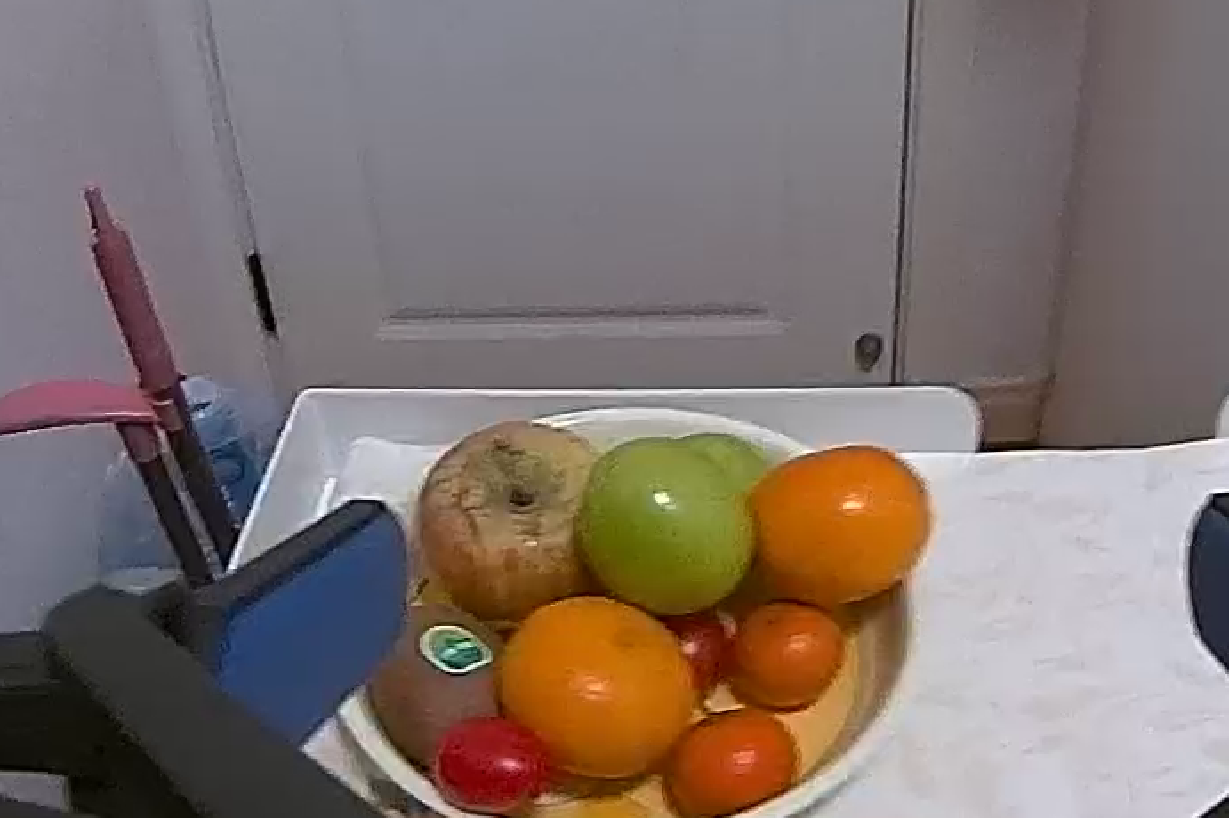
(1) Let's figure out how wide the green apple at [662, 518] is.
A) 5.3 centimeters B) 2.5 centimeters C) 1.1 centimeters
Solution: A
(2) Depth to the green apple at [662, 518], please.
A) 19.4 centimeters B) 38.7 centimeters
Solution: B
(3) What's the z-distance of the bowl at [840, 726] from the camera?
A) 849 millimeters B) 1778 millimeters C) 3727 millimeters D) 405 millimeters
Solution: D
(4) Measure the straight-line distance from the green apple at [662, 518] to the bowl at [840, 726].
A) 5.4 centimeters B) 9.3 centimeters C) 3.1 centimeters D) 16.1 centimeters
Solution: B
